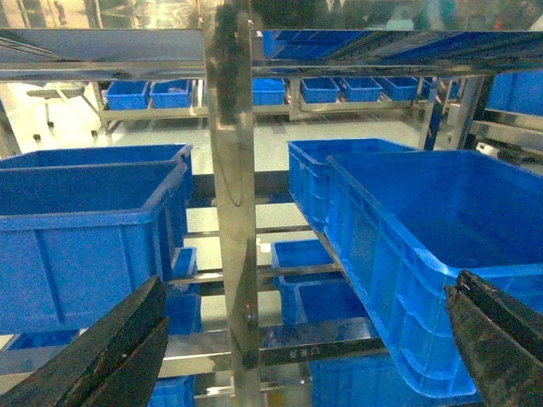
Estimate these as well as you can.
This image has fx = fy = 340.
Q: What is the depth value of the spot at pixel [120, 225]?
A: 42.5 cm
